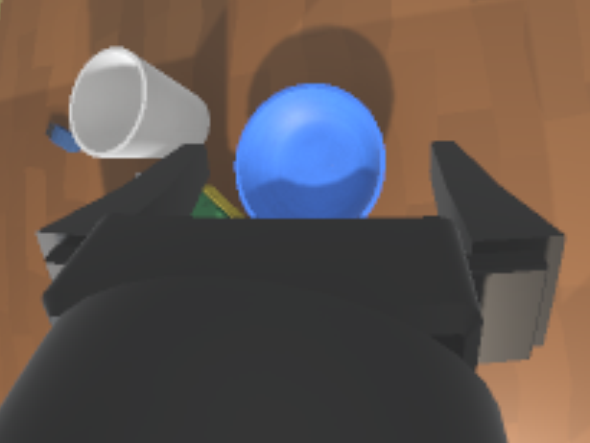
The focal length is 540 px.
[request] Work out how far the bowl seen at x=309, y=156 is from the camera's viewpoint. Answer in a sentence.
[reply] Along the camera's viewing axis, the bowl seen at x=309, y=156 is 33.3 cm out.
[request] Range to the plug seen at x=61, y=136? Answer in a sentence.
[reply] Judging by eye, the plug seen at x=61, y=136 is 42.5 cm from the camera.
[request] Checking: how far is the cup seen at x=119, y=104 from my camera right now? Answer in a sentence.
[reply] The cup seen at x=119, y=104 has a depth from the camera of 35.1 cm.
[request] Tell me how far into the scene the point at x=332, y=185 sits, measured from the camera. Answer in a sentence.
[reply] The distance between the lens and the point at x=332, y=185 is 32.7 cm.
